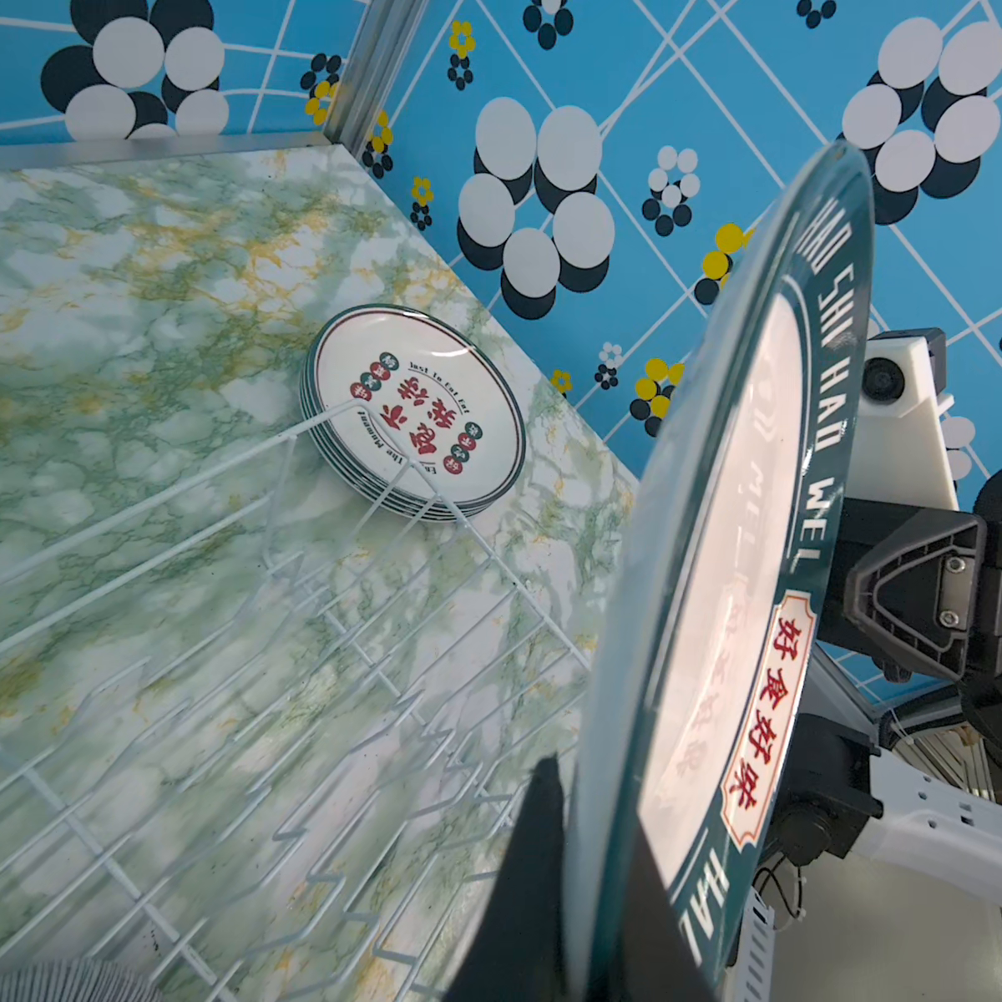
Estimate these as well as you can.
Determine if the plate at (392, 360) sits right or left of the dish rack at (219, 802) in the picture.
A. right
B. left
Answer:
A
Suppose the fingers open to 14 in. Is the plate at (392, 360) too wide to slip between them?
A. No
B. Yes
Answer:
A
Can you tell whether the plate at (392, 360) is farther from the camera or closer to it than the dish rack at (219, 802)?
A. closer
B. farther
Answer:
B
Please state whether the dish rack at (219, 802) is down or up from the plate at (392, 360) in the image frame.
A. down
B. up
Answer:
A
